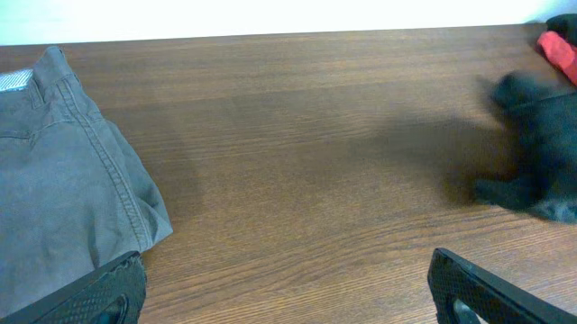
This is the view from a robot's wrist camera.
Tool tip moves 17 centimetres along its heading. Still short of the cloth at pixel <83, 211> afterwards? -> no
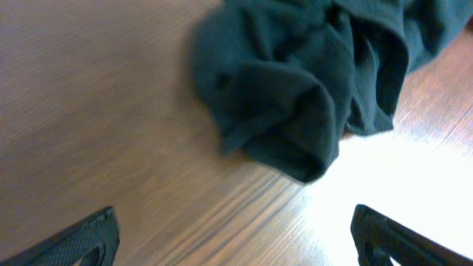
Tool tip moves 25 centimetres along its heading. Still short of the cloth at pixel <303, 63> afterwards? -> no
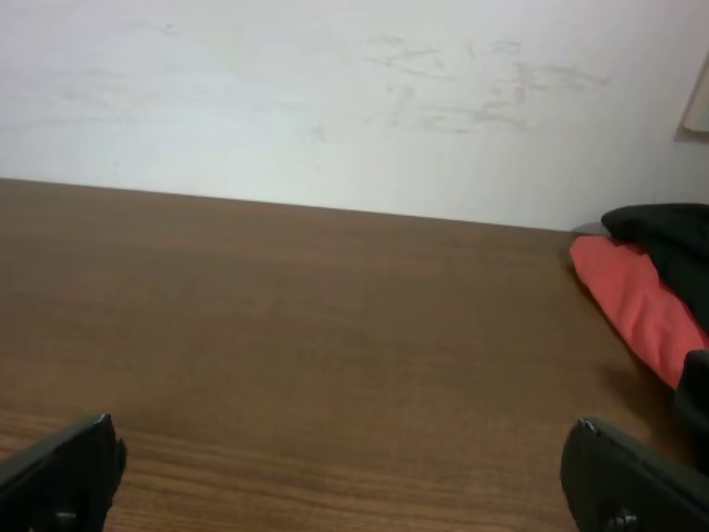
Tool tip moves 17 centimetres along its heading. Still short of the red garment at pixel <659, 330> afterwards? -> yes
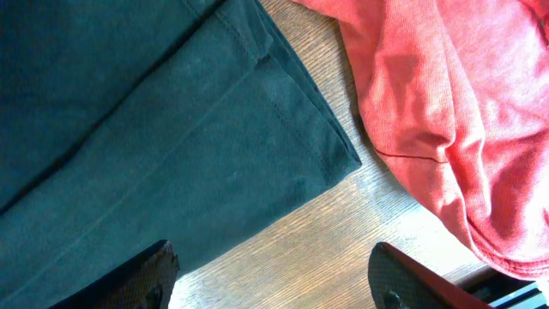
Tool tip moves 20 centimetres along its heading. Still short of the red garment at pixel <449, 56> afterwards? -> no
